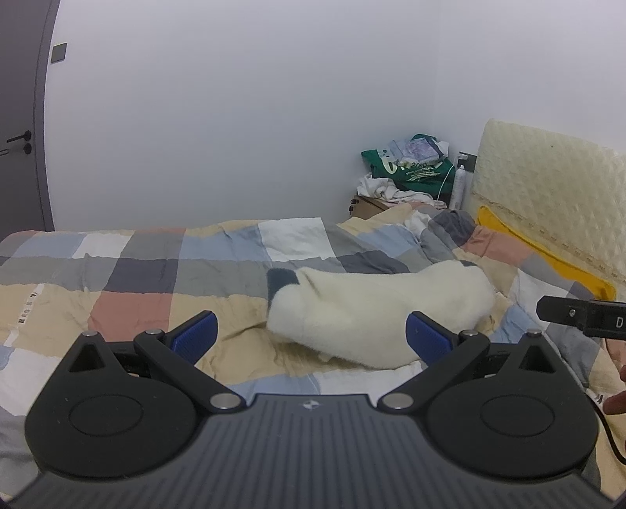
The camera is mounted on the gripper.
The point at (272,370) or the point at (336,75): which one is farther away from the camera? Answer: Between the point at (272,370) and the point at (336,75), the more distant from the lens is the point at (336,75).
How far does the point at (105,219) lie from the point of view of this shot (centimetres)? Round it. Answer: In camera coordinates, the point at (105,219) has a depth of 117 centimeters.
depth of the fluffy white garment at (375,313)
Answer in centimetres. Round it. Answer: The distance between the camera and the fluffy white garment at (375,313) comes out to 48 centimeters.
